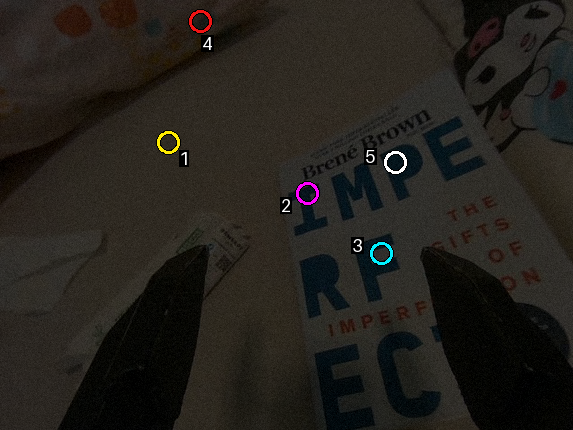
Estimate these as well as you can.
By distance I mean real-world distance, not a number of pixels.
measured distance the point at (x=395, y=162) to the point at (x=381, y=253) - 6.6 centimeters.
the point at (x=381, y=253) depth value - 21.6 centimeters.
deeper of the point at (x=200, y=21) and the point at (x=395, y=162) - The point at (x=200, y=21).
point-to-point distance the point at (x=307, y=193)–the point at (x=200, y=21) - 25.5 centimeters.
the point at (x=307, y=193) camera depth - 26.9 centimeters.
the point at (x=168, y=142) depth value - 35.1 centimeters.
